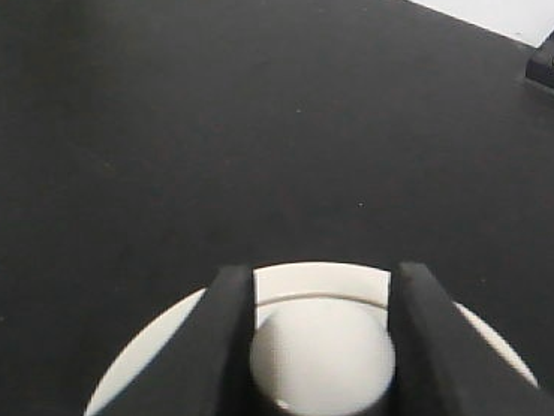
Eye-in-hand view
[request] What is the distance between the camera and the surface at <300, 382>? Roughly is fine.
[reply] 0.11 m from the camera.
[request] Give me the range from the camera to the surface at <539, 71>. Roughly is fine.
[reply] Close to 0.77 m.
[request] 1.1 m — is the surface at <77, 65> closer than that to the camera?
[reply] yes
[request] Which sits further from the lens, the surface at <249, 198> or the surface at <104, 282>?
[reply] Looks like the surface at <249, 198>.
[request] how far the surface at <249, 198> from the surface at <268, 237>
Roughly is fine.
[reply] approx 0.05 m
[request] Identify whichever of the surface at <268, 237> and the surface at <431, 389> lies farther from the camera.
[reply] I think the surface at <268, 237>.
